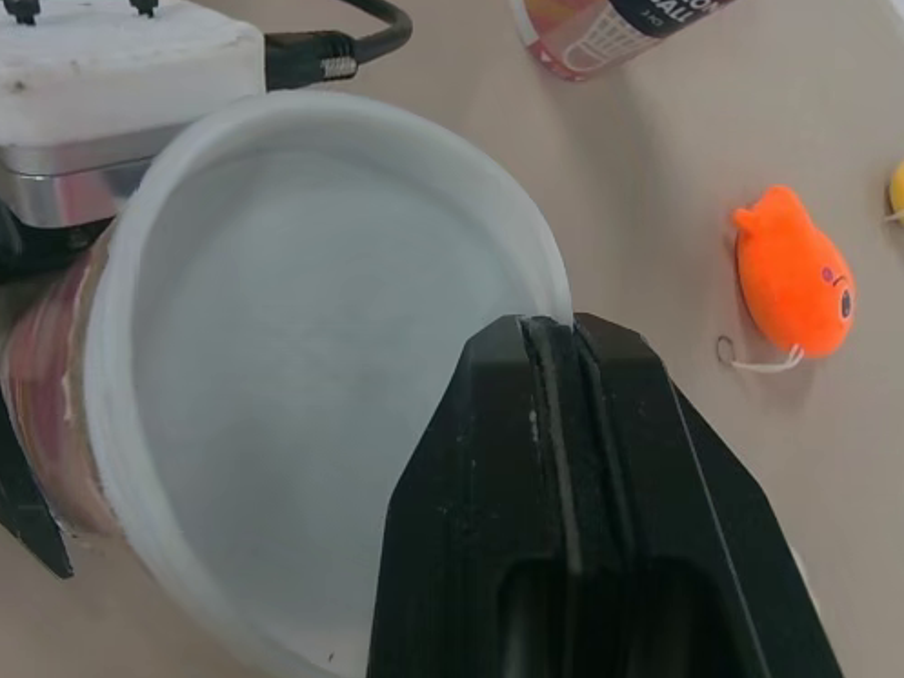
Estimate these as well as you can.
- the orange toy major axis length: 3.6 in
